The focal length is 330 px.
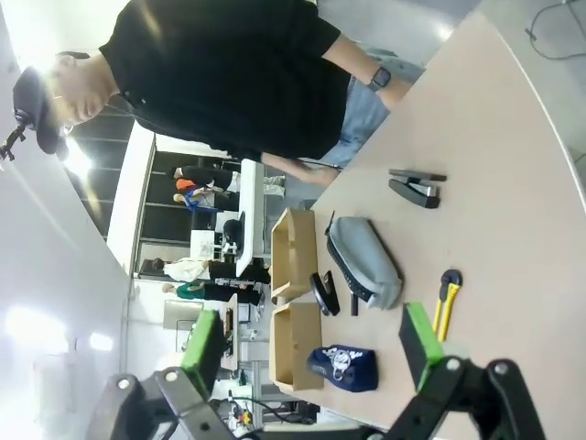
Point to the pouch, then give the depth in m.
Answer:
(363, 262), 0.569 m

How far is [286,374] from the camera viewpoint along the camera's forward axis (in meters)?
0.964

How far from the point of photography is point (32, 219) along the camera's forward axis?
6.866 ft

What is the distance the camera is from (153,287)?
234.22 inches

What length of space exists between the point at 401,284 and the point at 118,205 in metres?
6.798

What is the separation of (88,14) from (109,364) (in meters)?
4.878

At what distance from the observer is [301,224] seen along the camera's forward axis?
0.973m

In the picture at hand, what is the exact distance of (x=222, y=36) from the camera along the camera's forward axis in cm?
56.6

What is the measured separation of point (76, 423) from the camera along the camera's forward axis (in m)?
2.595

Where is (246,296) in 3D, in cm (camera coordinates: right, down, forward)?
(-69.5, 104.5, 478.7)

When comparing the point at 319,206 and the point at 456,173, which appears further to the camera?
the point at 319,206

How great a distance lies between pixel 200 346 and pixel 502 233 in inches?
15.01

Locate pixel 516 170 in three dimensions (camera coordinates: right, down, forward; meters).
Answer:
(0.273, -0.069, 0.333)

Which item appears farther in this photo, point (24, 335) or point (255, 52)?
point (24, 335)

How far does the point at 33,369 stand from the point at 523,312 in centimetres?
309.9

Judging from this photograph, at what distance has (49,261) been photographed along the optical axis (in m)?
2.456

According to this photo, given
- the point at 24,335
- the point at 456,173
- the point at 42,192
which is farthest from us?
the point at 42,192

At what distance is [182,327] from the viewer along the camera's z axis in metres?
5.809
